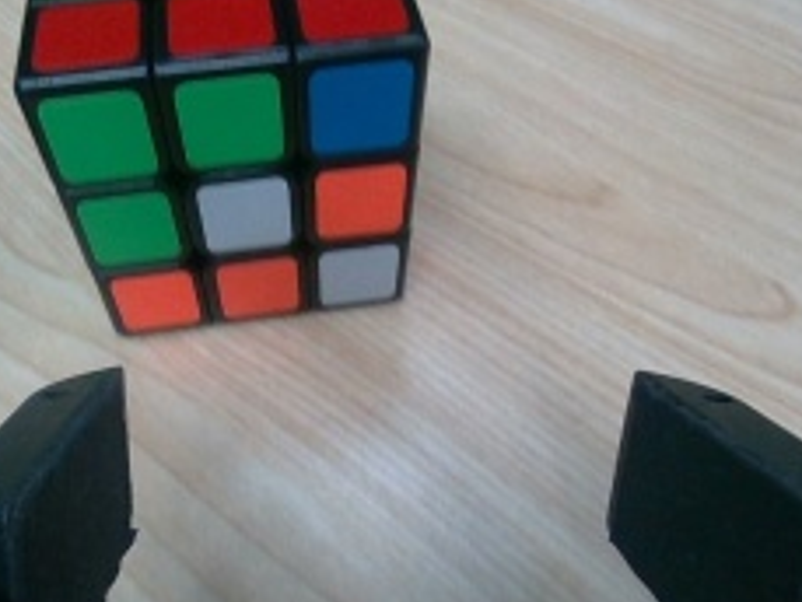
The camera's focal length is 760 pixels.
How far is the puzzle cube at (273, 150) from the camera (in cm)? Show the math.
Real size ≈ 5.4 cm
Endpoints: (43, 150), (415, 150)
Size in pixels = 415 - 43 = 372 px
Distance from the camera = focal length · real size / size in pixels = 760 · 5.4 / 372 = 11.0 cm
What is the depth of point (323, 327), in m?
0.145
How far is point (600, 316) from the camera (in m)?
0.144
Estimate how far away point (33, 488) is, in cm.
6.9
